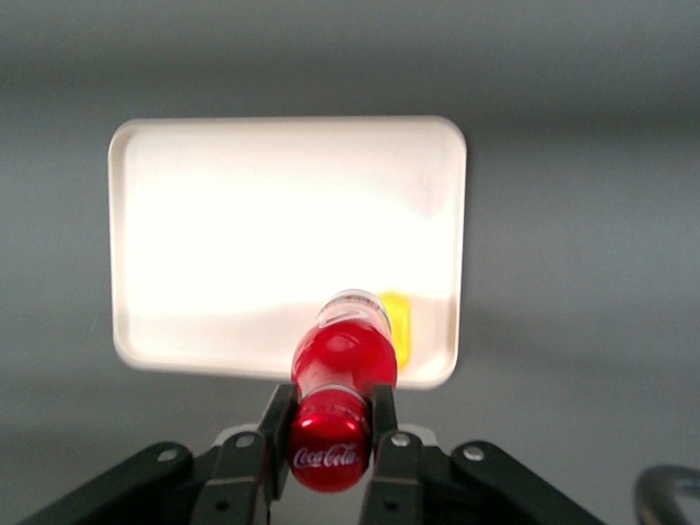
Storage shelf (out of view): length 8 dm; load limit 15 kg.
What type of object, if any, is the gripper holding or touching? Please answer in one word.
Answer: Bottle
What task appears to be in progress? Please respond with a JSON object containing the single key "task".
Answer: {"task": "moving a held item to or from a tray"}
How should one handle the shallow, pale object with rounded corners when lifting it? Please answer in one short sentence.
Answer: Keep it level so that nothing on it slides off.
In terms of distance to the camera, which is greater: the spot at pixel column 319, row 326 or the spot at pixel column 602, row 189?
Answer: spot at pixel column 602, row 189
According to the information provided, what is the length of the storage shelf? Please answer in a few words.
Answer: 8 dm
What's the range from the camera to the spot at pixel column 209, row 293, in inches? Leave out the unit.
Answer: 17.7
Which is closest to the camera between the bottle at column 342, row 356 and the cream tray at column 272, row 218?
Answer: bottle
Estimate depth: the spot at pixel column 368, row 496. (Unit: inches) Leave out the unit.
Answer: 3.1
